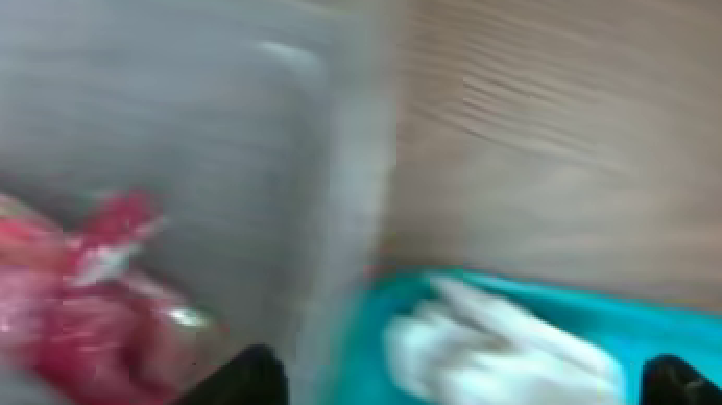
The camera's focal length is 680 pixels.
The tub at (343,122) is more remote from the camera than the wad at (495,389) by 5.3 centimetres.
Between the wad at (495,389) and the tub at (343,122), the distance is 12.1 centimetres.
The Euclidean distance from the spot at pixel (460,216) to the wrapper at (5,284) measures 17.1 centimetres.
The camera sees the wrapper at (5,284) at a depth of 26.9 centimetres.
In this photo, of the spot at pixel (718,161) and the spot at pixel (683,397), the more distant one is the spot at pixel (718,161).
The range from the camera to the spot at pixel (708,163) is 27.6 centimetres.
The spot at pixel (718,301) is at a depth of 27.4 centimetres.
